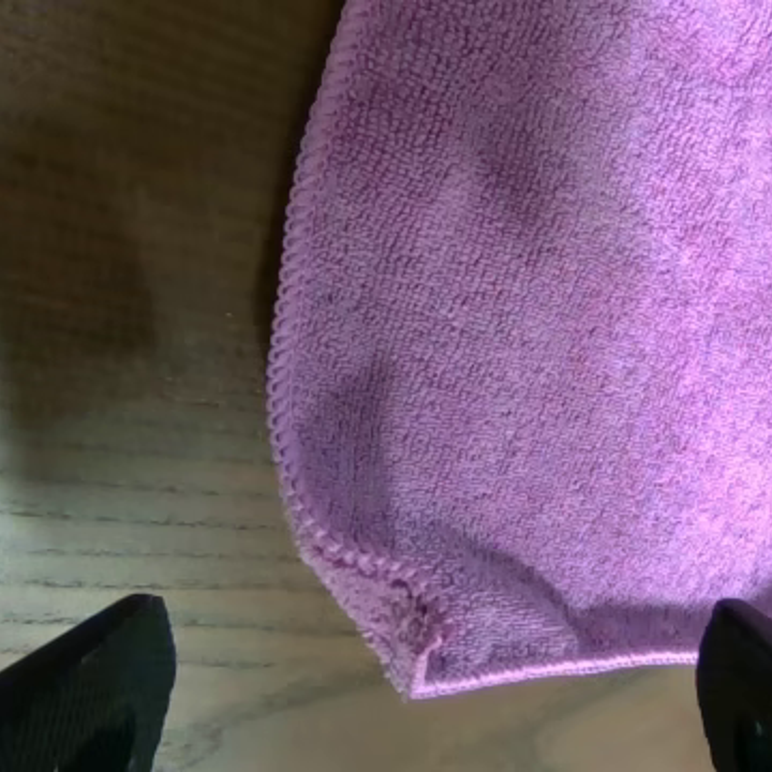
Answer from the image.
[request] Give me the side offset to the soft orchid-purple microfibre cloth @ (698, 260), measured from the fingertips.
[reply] My estimate is 71 mm to the right.
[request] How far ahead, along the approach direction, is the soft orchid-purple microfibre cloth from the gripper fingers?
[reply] Something like 109 mm.
